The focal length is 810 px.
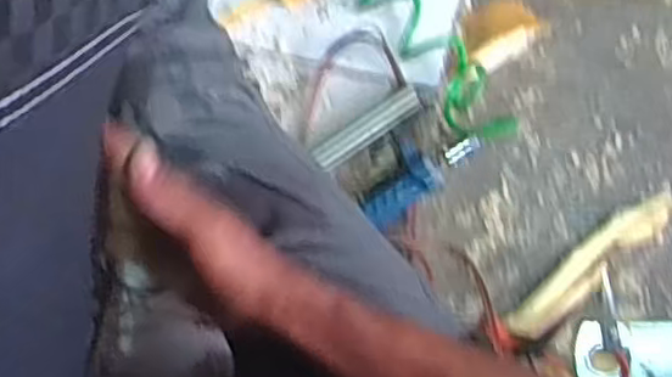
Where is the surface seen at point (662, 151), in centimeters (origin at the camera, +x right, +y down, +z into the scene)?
(34.2, -3.9, 82.5)

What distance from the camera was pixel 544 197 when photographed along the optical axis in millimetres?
841

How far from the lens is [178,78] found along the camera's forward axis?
0.613m

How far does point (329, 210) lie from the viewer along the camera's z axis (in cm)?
58.6

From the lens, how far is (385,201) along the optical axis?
82.0 centimetres

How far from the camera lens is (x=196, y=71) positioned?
2.041 ft

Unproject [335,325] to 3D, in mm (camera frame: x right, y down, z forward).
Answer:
(0, 80, 480)

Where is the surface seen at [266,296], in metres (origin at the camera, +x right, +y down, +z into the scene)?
(-0.040, 0.062, 0.474)

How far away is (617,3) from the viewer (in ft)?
2.719

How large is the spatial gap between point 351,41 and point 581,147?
26.6cm

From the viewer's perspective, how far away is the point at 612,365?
806 millimetres

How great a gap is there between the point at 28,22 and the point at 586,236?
27.61 inches

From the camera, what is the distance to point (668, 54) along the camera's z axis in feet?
2.719

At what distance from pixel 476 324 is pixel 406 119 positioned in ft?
0.730

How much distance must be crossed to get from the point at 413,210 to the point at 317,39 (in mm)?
209

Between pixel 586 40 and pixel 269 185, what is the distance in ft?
1.398

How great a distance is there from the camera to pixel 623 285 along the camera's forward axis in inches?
32.48

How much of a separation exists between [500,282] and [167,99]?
412 mm
